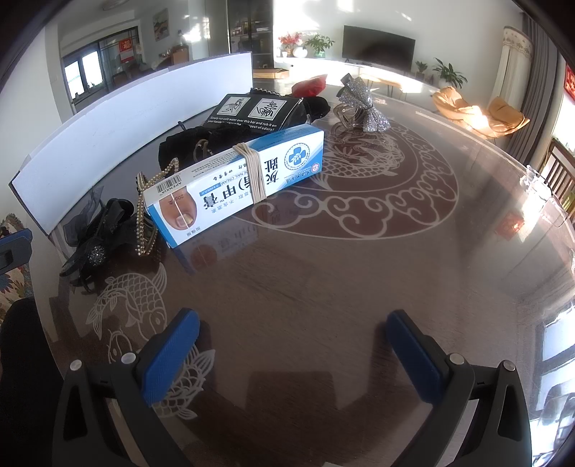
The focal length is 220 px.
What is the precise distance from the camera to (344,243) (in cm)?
14.7

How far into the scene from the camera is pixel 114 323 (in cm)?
10.6

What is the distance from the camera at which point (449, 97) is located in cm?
127.3

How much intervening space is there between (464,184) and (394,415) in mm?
259

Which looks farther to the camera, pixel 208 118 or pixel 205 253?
pixel 208 118

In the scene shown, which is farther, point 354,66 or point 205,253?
point 354,66

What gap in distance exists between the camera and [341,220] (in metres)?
0.159

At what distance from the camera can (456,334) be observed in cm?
10.3

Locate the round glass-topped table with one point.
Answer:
(359,273)

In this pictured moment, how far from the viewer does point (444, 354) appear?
64mm

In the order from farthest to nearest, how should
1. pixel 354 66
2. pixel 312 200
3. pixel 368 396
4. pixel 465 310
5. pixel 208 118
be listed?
pixel 354 66 → pixel 208 118 → pixel 312 200 → pixel 465 310 → pixel 368 396

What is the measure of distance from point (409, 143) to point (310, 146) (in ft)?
0.614

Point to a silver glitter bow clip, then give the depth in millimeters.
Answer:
(363,108), 229 millimeters

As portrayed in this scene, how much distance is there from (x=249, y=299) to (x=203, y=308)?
28mm

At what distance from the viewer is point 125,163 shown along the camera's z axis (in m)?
0.233

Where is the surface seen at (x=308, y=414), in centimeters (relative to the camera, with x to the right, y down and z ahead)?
(0.9, 8.1, 8.4)

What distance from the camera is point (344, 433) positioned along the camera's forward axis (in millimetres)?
77

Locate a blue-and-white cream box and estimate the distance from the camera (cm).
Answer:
(234, 180), 14.0 cm

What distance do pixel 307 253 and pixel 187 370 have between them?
0.332ft

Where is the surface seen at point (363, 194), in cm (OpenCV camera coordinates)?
(6.2, -4.4, 17.8)
